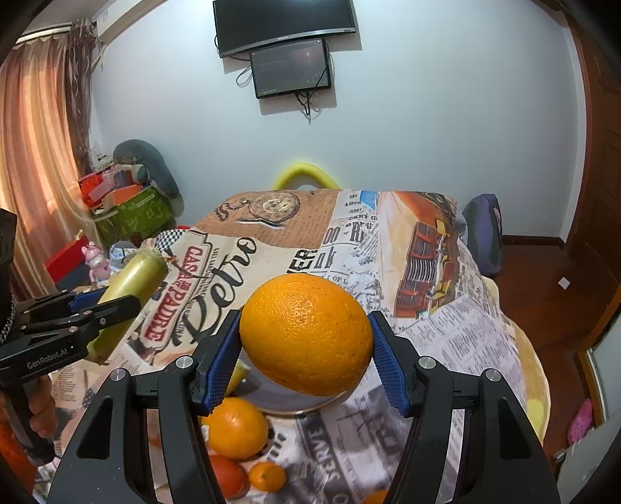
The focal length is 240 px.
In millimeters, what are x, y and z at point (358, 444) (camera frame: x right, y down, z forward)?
(56, 190, 185)

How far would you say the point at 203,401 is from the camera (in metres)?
0.061

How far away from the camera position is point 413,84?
90.0 cm

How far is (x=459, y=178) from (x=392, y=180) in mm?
427

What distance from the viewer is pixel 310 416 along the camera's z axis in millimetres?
217

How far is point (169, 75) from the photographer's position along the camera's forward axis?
3.359 feet

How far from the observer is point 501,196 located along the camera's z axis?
1.107 meters

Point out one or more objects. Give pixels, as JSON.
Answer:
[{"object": "tomato", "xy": [229, 475]}, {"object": "small mandarin", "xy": [268, 477]}]

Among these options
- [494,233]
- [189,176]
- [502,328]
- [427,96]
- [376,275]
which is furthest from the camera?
[189,176]

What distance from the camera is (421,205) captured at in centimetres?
50.4

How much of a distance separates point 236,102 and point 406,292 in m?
1.322

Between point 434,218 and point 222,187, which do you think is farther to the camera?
point 222,187

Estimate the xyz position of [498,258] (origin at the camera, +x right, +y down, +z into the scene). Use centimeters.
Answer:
(109.8, 0.6, 102.4)

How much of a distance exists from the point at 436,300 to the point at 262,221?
41.1 centimetres

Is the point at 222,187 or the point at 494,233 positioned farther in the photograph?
the point at 222,187

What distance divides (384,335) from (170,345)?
34.1cm

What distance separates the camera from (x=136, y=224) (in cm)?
124.8

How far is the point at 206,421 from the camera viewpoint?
174 mm
